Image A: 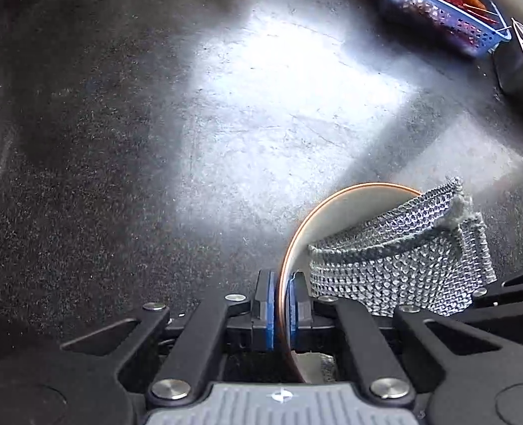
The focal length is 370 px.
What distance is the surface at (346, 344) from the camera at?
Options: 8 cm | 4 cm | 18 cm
8 cm

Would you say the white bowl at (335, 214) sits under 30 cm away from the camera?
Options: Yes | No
Yes

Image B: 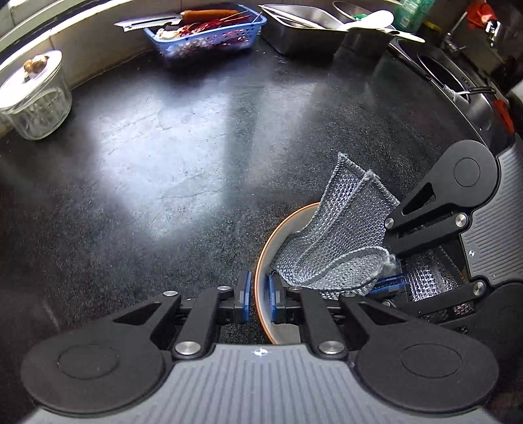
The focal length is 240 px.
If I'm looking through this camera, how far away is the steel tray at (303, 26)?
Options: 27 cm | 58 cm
27 cm

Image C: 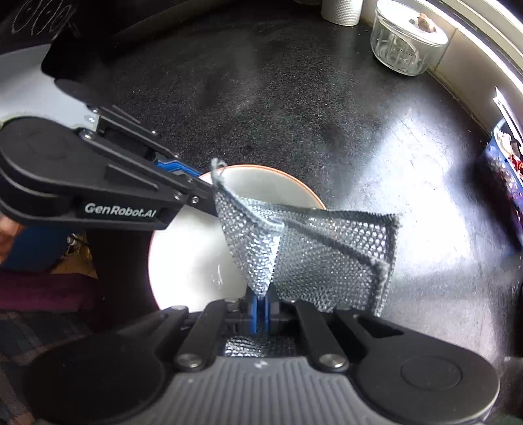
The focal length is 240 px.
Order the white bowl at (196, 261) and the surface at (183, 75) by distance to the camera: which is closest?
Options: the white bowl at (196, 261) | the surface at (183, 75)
the white bowl at (196, 261)

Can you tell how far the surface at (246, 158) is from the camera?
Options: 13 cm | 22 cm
22 cm

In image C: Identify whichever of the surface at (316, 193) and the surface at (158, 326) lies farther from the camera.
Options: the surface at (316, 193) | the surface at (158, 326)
the surface at (316, 193)

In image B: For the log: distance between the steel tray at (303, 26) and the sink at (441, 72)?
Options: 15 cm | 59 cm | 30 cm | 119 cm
59 cm

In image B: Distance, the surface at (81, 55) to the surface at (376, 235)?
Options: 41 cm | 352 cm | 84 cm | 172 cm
41 cm

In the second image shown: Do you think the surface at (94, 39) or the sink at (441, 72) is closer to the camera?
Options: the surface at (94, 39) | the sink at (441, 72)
the surface at (94, 39)

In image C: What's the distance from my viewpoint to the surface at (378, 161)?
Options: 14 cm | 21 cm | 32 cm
21 cm

